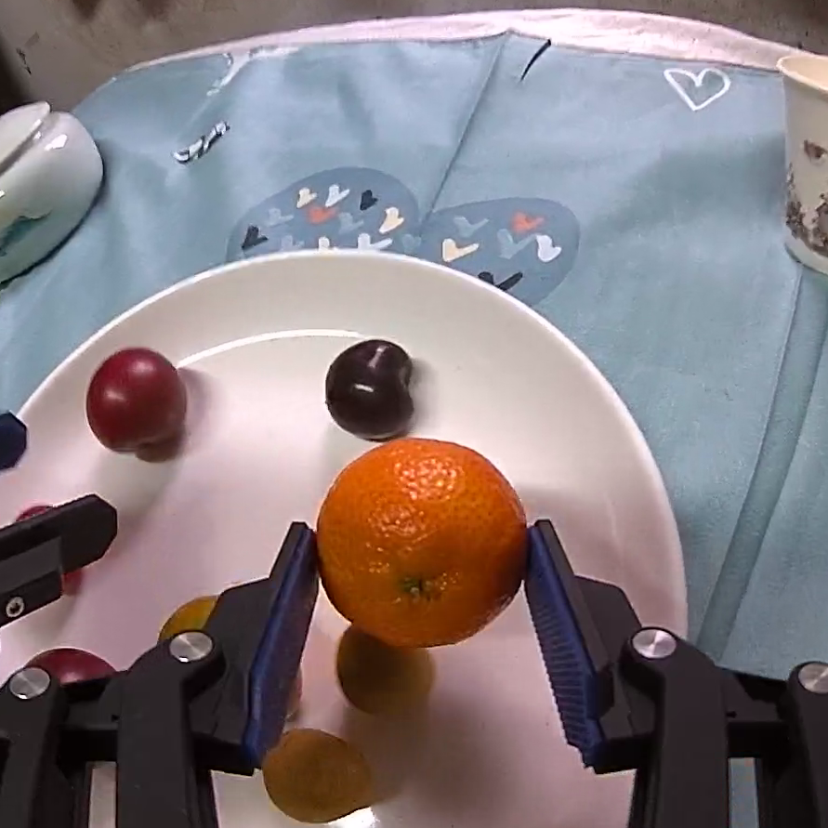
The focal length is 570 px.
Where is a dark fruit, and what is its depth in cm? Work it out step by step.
Position in the image: (367, 387)
Endpoints: (325, 389), (410, 389)
Apparent size = 410 - 325 = 85 px
Physical size ≈ 2.8 cm
Distance from the camera = focal length × physical size / apparent size = 570 × 2.8 / 85 = 18.8 cm
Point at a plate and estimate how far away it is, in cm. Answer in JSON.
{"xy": [491, 823], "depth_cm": 11.6}
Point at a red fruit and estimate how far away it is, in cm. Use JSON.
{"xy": [68, 663], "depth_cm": 13.1}
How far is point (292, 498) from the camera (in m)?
0.188
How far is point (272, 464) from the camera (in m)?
0.196
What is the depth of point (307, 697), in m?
0.149
